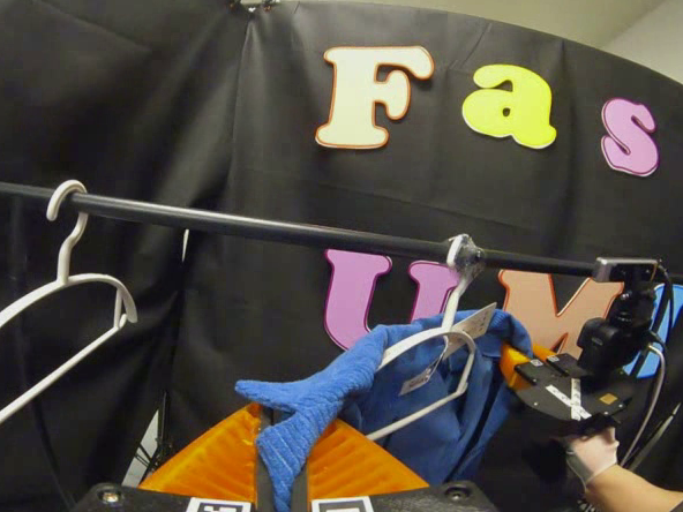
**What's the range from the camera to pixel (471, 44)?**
Approximately 0.732 m.

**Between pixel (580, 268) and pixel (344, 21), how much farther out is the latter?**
Approximately 0.470 m.

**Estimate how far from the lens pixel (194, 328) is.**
Approximately 0.895 m.

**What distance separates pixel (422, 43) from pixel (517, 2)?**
Approximately 0.410 m.

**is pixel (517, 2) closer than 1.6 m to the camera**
Yes.

